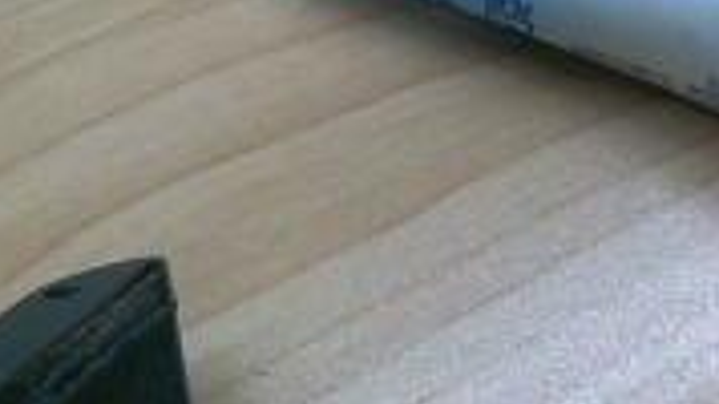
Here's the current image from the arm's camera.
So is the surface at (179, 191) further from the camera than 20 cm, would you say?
no

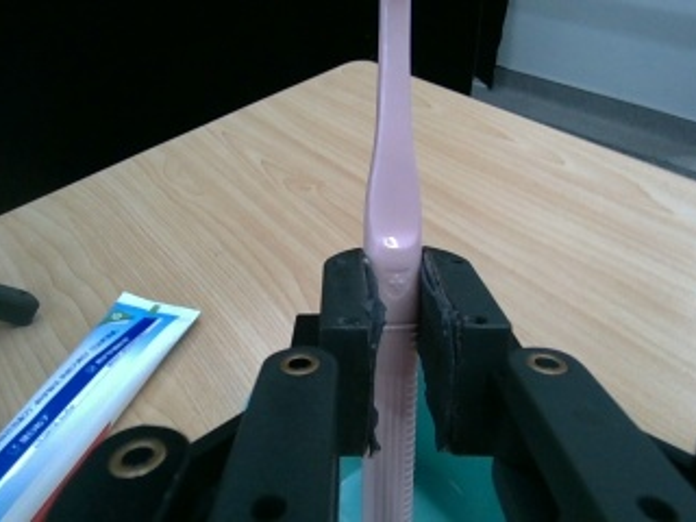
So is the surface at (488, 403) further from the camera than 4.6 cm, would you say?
yes

